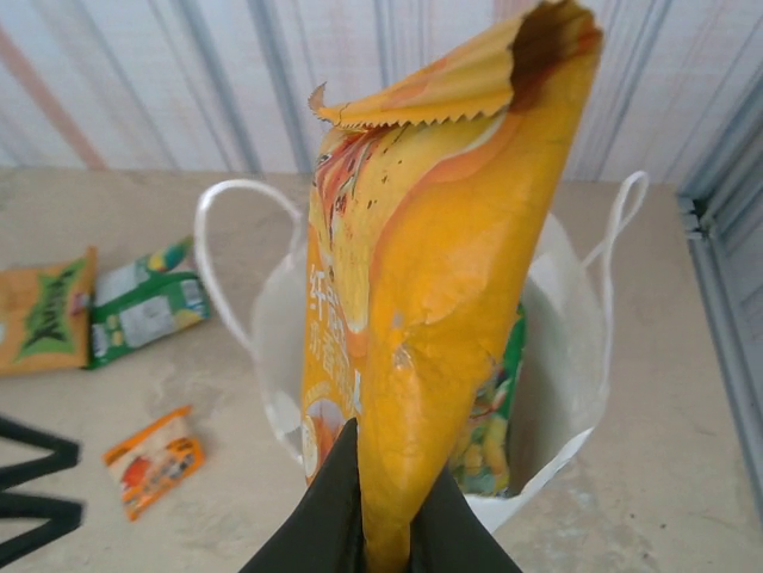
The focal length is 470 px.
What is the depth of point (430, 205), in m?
0.07
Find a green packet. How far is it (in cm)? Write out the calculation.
Position in the image: (149, 299)
Edge pixels: (91, 325), (198, 277)
Size in pixels = √((198 − 91)² + (325 − 277)²) = 117 px
Physical size ≈ 14.1 cm
Depth = focal length × physical size ÷ size in pixels = 470 × 14.1 ÷ 117 = 56.6 cm
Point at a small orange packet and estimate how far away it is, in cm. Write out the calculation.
Position in the image: (162, 454)
Edge pixels: (120, 485), (196, 439)
Size in pixels = √((196 − 120)² + (485 − 439)²) = 89 px
Physical size ≈ 8.7 cm
Depth = focal length × physical size ÷ size in pixels = 470 × 8.7 ÷ 89 = 45.9 cm
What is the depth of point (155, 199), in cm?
70.4
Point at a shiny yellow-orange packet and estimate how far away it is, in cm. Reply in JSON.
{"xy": [438, 170], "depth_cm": 6.9}
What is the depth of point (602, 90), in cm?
52.8
